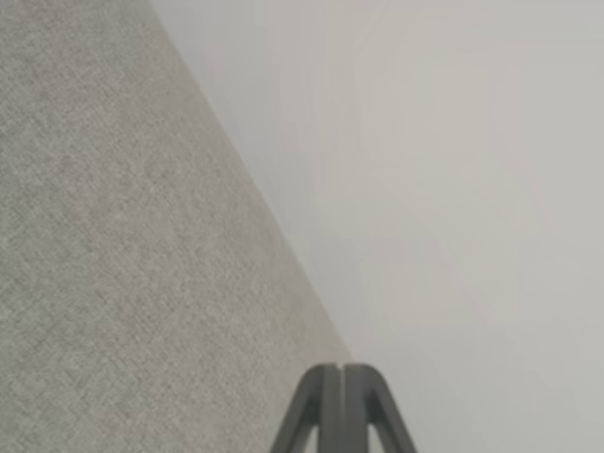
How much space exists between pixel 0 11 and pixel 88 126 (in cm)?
5.2

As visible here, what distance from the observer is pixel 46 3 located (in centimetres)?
29.8

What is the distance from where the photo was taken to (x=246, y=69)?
585mm

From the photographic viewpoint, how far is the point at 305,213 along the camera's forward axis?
0.637m

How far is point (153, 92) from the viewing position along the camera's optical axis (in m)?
0.362

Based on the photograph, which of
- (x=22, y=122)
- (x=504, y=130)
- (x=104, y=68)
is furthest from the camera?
(x=504, y=130)

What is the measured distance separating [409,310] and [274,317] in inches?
12.60

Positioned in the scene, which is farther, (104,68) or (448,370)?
(448,370)

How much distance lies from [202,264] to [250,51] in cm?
30.8

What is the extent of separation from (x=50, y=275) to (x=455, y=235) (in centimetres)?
45.6

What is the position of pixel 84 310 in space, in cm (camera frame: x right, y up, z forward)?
(-7.4, -2.9, 22.9)

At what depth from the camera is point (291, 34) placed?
0.565 m

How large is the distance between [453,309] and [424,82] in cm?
22.7

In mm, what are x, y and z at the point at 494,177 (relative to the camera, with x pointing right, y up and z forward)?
(170, 43, 588)

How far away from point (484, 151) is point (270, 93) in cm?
19.4

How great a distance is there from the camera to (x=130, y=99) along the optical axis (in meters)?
0.330

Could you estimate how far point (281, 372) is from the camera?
343 mm

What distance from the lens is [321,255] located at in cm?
65.3

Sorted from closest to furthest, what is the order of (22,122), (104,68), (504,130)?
1. (22,122)
2. (104,68)
3. (504,130)

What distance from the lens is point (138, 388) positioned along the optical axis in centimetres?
23.7

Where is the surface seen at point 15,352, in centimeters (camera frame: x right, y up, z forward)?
(-8.4, -3.7, 19.8)

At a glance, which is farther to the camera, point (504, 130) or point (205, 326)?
point (504, 130)

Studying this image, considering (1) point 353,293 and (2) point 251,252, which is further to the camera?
(1) point 353,293
